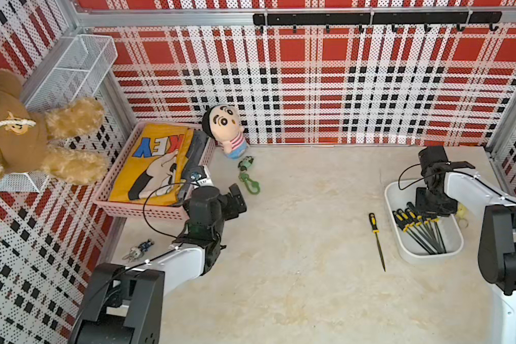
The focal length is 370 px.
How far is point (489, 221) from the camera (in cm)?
59.6
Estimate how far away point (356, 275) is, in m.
0.964
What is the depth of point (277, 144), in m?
1.299
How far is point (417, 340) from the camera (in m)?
0.858
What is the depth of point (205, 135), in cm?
116.5
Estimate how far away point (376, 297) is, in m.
0.918
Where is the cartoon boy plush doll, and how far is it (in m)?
(225, 123), 1.104 m
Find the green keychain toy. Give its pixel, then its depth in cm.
(253, 186), 114.0 cm
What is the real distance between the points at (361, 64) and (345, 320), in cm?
68.6
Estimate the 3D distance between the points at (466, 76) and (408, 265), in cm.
57.2
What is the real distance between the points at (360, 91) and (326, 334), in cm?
69.7
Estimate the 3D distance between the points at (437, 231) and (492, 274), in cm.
43.2
